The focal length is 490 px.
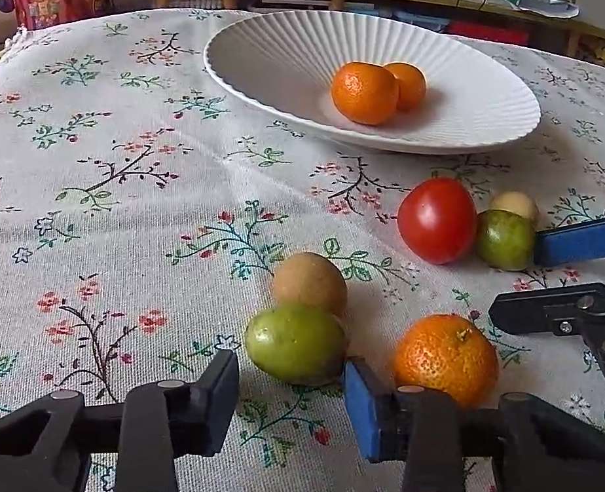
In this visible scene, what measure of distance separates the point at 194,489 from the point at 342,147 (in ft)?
0.648

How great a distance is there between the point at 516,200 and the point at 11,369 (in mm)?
233

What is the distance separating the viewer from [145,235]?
0.671 feet

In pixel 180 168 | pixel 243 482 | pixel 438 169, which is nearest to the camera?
pixel 243 482

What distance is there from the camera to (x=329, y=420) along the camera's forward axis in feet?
0.499

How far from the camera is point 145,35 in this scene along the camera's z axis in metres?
0.362

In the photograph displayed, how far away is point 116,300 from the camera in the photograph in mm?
179

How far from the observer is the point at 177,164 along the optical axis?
0.246 metres

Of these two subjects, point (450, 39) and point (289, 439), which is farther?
point (450, 39)

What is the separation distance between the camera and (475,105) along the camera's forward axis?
11.64 inches

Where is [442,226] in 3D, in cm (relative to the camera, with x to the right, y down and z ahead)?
(5.9, -0.8, 20.0)

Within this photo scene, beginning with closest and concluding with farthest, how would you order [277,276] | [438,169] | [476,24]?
[277,276], [438,169], [476,24]

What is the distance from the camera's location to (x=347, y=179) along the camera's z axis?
0.248 meters

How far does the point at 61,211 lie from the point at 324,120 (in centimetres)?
15.7

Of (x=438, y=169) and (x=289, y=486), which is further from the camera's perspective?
(x=438, y=169)

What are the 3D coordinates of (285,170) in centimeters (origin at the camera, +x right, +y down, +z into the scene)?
(-0.9, -3.9, 25.0)

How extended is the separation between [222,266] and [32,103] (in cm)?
19.5

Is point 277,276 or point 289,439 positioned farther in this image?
point 277,276

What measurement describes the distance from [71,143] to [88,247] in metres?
0.090

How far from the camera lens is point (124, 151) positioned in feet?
0.821

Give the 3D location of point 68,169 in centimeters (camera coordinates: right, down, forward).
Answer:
(-12.3, -4.1, 23.4)

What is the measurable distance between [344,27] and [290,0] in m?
0.931

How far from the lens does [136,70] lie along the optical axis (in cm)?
32.7
